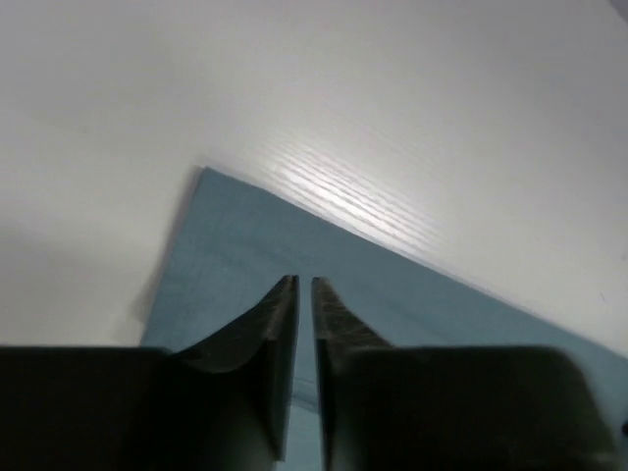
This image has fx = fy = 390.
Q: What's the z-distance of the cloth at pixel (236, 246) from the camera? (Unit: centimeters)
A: around 26.6 cm
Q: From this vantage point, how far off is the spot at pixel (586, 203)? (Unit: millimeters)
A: around 382 mm
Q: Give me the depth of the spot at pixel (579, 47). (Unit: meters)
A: around 0.359 m
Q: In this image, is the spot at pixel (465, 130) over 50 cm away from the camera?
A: nope
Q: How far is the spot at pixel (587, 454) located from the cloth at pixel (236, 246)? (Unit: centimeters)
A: around 24.9 cm
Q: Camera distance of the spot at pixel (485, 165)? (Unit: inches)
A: around 13.1 in
